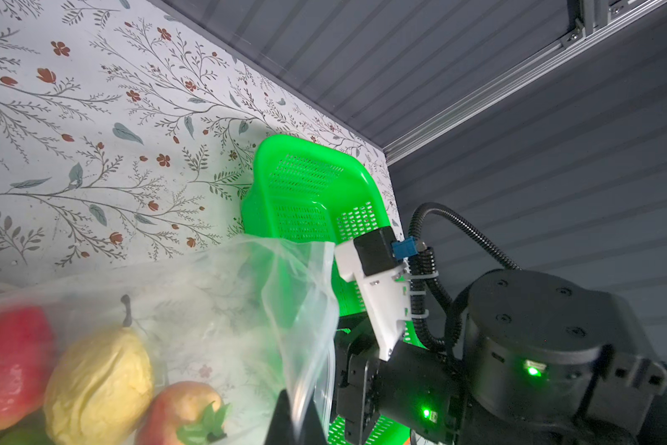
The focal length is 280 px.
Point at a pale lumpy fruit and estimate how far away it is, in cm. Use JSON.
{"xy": [99, 392], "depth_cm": 16.6}
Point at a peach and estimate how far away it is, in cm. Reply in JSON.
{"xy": [180, 422], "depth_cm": 19.8}
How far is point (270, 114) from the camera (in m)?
0.511
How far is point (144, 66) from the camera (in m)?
0.365
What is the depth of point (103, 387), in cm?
16.8
